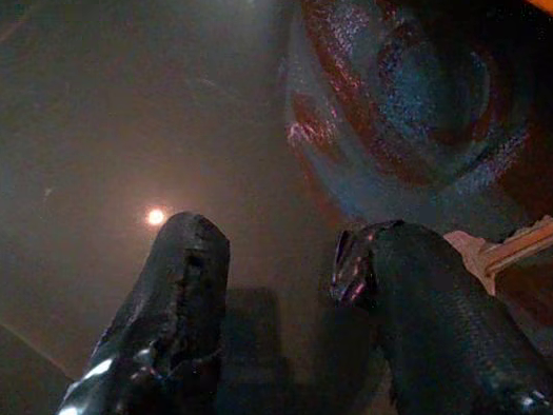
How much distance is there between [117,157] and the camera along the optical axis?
142 mm

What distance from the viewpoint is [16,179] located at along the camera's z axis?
14.0 centimetres

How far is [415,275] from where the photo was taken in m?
0.078

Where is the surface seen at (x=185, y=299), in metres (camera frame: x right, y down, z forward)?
(-0.015, 0.015, 0.069)

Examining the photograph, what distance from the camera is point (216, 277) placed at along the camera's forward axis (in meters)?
0.083

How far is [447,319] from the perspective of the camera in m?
0.068

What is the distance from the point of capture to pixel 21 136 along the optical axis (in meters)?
0.147

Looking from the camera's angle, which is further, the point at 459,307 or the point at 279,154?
the point at 279,154

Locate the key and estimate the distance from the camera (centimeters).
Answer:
(506, 250), 11.7 centimeters

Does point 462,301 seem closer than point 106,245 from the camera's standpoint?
Yes

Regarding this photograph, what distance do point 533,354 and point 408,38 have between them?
0.126 meters

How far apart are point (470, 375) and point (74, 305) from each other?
0.108 metres

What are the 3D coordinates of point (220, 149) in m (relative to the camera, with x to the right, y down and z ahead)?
(-0.019, -0.020, 0.142)

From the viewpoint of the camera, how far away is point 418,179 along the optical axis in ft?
0.461

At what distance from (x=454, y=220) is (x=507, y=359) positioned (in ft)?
0.252

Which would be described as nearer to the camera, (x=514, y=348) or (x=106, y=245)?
(x=514, y=348)

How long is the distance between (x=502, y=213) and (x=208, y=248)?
3.84 inches

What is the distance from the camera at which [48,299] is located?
126mm
